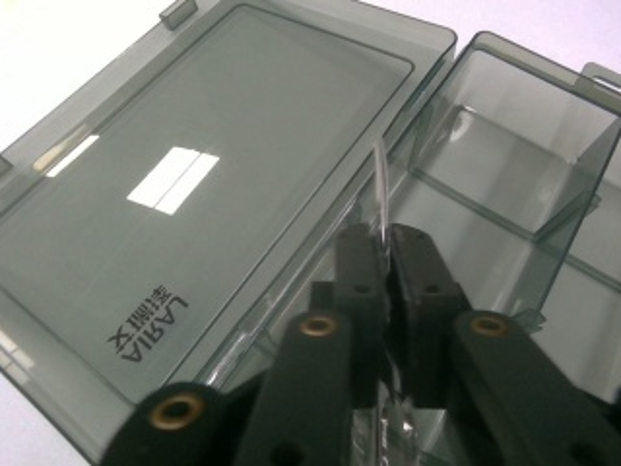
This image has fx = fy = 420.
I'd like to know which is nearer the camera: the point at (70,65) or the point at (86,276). The point at (86,276)
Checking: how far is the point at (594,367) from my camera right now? Around 0.150 meters
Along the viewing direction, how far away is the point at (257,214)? Around 0.180 meters
